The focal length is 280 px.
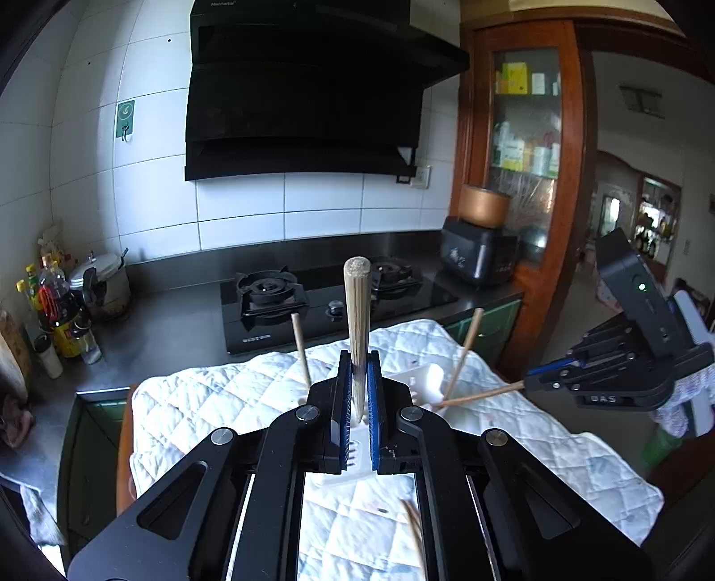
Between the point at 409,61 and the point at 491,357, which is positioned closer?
the point at 409,61

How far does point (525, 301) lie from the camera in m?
1.069

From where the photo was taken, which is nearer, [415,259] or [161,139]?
[161,139]

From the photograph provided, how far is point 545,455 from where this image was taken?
0.337 metres

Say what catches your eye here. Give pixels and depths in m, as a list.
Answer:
- holder [429,380]: 0.372 m

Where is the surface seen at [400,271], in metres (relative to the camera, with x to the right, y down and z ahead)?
(0.143, -0.066, 0.995)

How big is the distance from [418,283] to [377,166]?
492 millimetres

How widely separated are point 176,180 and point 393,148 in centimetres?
85.0

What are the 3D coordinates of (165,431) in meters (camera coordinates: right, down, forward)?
(-0.340, 0.248, 0.340)

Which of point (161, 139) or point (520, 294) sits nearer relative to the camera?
point (161, 139)

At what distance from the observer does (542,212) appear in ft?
3.211

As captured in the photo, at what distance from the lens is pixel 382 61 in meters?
0.720

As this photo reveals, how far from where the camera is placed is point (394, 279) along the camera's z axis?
98.2cm

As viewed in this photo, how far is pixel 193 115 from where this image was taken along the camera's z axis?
24.08 inches

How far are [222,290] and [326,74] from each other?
33.02 inches

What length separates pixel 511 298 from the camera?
1011mm

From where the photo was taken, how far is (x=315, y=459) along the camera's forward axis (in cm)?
6.3

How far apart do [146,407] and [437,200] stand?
1413 mm
